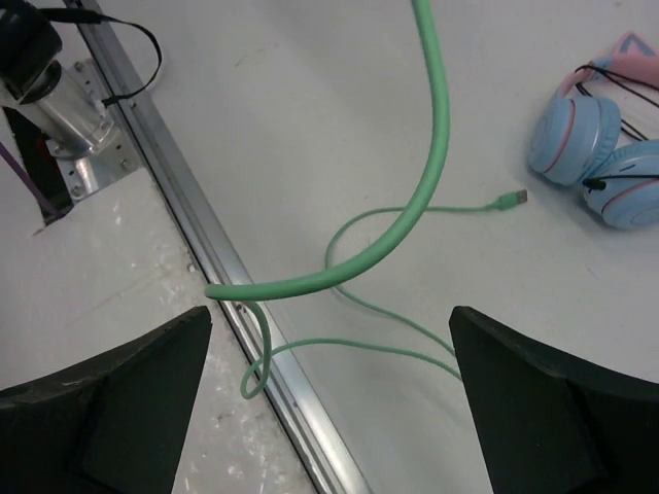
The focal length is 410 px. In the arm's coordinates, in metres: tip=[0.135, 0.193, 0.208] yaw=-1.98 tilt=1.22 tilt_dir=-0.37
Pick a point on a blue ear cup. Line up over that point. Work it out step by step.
Blue ear cup: pixel (578, 131)
Going straight down, the gripper lands at: (359, 368)
Offset right in the picture ≈ 0.196 m
Offset up in the picture ≈ 0.183 m
Picture right, in the arm's axes = (cos(yaw), sin(yaw)) = (cos(-1.98), sin(-1.98)) = (-0.398, -0.917)
Picture up, in the arm's axes = (-sin(yaw), cos(yaw)) = (0.917, -0.398)
Move = offset right × picture right + offset up × picture up = 0.196 × (-0.398, -0.917) + 0.183 × (0.917, -0.398) = (0.090, -0.253) m
New position = tip + move = (0.135, 0.193) + (0.090, -0.253) = (0.225, -0.060) m
Distance to move = √(0.090² + (-0.253)²) = 0.269 m
Lined up to begin with (within 0.02 m)? 0.269 ≥ 0.02, so no
